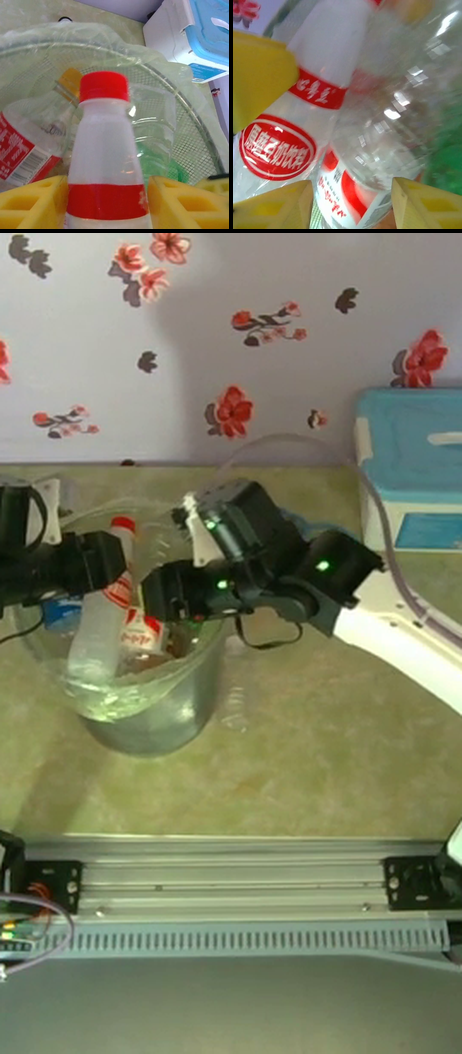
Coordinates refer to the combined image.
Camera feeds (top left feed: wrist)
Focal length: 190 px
- the green bottle at (x=158, y=162) camera range: 19.8 centimeters.
- the spot at pixel (x=163, y=72) camera range: 17.3 centimeters.
- the spot at pixel (x=94, y=159) camera range: 8.3 centimeters.
